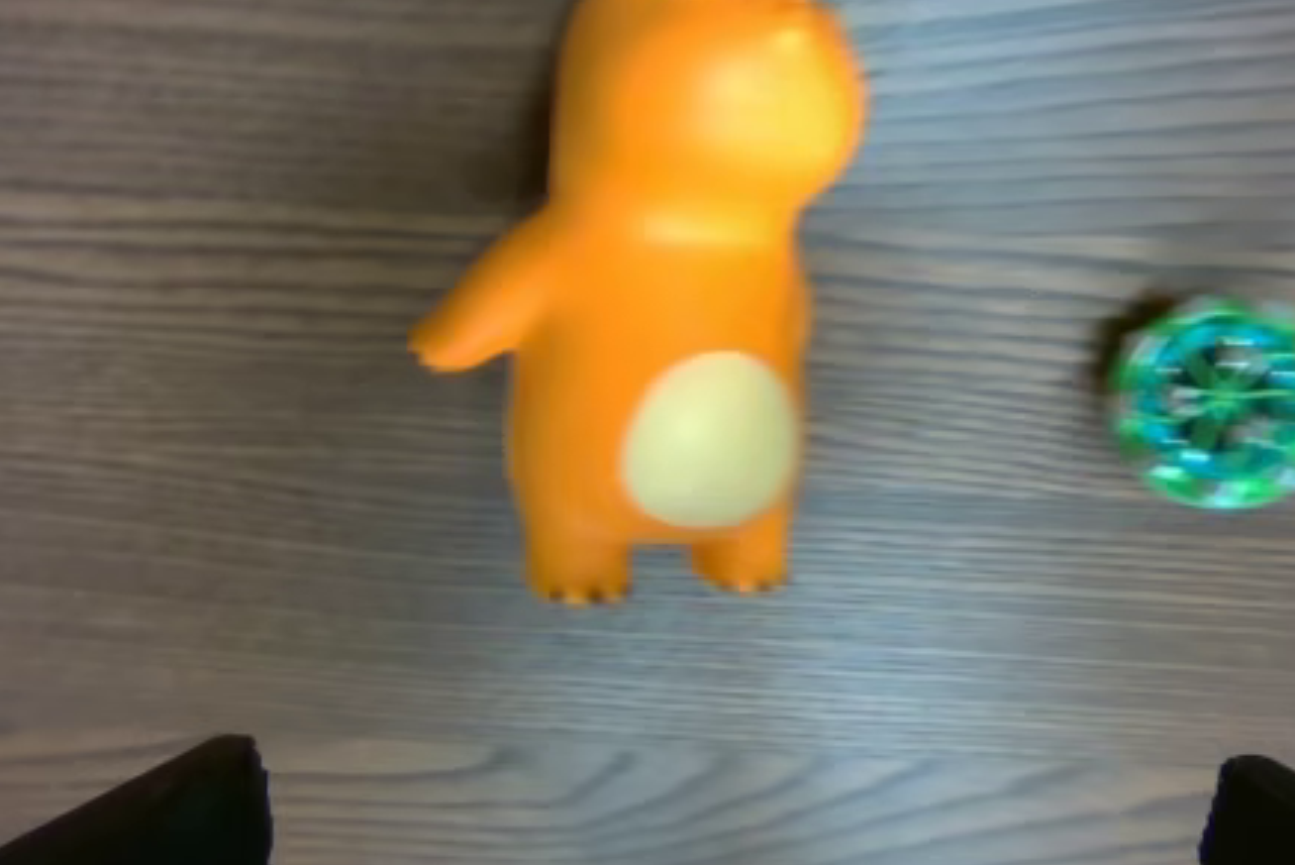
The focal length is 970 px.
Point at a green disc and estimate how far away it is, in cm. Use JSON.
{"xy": [1231, 417], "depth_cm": 23.0}
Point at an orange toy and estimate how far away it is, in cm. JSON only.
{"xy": [643, 304], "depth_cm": 18.8}
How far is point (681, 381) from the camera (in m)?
0.188
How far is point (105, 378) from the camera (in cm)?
25.7
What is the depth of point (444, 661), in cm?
28.8
